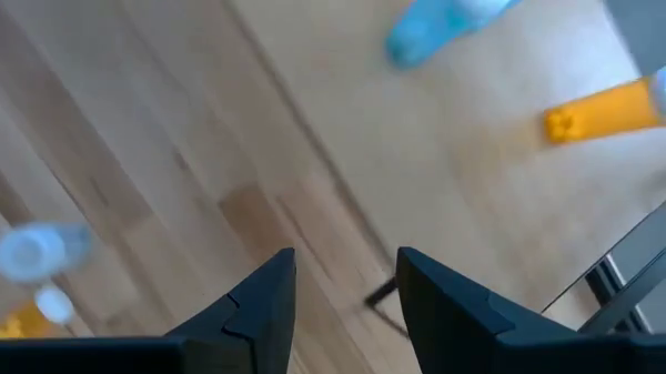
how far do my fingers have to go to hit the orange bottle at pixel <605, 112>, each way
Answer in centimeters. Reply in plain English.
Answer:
12.9 cm to the right, 3.5 cm up and 8.1 cm forward, relative to the hand.
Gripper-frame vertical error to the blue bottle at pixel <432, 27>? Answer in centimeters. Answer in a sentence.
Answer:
In the end effector's frame, the vertical correction needed to align with the blue bottle at pixel <432, 27> is 7.1 cm up.
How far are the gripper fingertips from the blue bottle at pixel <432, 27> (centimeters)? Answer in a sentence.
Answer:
That's about 11.0 cm.
